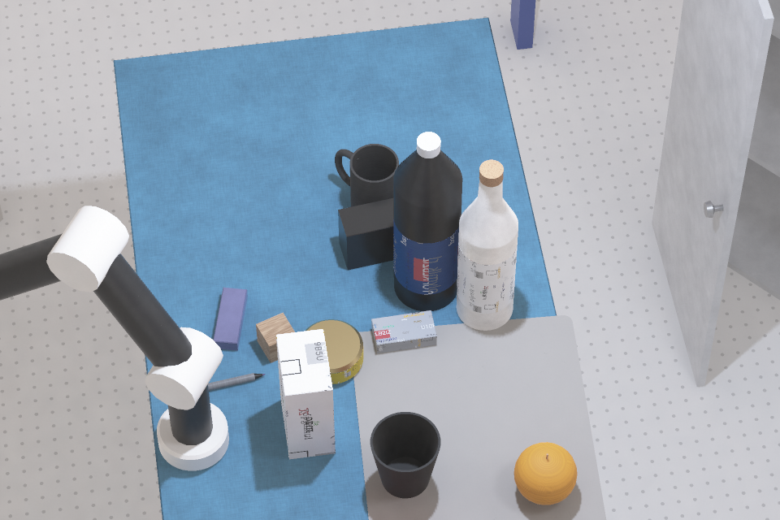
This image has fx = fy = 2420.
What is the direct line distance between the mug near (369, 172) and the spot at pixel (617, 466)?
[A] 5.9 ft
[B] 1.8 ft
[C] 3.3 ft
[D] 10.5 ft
C
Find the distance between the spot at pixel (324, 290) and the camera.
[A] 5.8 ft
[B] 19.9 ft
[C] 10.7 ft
C
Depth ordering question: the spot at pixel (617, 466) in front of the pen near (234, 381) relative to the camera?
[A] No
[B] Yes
A
